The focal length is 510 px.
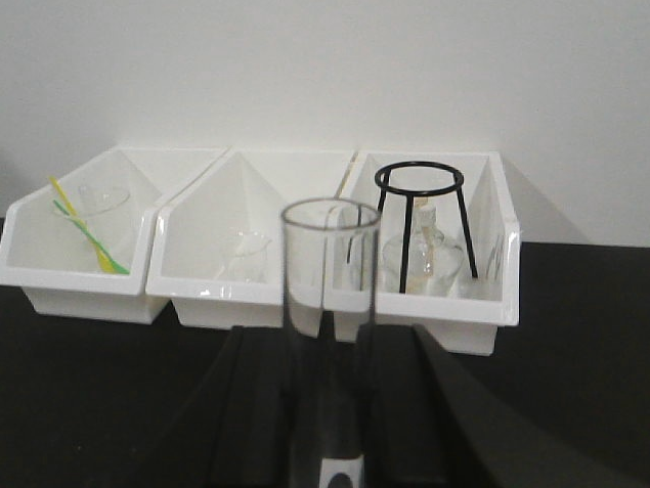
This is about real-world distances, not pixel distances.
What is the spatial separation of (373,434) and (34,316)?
0.535 m

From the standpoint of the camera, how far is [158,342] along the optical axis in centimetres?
47.5

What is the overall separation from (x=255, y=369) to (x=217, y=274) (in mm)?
463

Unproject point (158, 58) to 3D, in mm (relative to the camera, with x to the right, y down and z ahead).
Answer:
(-194, -216, 583)

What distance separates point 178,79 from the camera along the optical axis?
1.937 ft

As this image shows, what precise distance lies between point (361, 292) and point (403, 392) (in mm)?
22

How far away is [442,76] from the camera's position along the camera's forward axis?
532 millimetres

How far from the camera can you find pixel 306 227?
0.105 metres

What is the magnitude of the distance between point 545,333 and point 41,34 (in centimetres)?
64.3

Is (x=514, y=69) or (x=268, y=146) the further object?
(x=268, y=146)

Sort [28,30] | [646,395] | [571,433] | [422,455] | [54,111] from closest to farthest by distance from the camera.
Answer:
[422,455] < [571,433] < [646,395] < [28,30] < [54,111]

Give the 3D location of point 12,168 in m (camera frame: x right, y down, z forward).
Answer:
(-0.431, -0.105, 0.700)

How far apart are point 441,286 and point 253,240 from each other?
0.639ft

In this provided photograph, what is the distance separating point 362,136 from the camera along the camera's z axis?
58.1 cm

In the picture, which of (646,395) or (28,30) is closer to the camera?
(646,395)

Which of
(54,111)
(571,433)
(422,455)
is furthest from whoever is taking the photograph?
(54,111)

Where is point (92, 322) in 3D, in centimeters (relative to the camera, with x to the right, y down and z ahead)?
(-23.0, 7.8, 50.7)

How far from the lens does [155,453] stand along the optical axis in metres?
0.073

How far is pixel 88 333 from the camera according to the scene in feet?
1.618

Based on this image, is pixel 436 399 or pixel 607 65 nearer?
pixel 436 399

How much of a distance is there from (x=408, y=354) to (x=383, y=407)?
0.72 inches

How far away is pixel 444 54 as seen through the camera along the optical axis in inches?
20.52

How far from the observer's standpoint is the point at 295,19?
53.3 centimetres
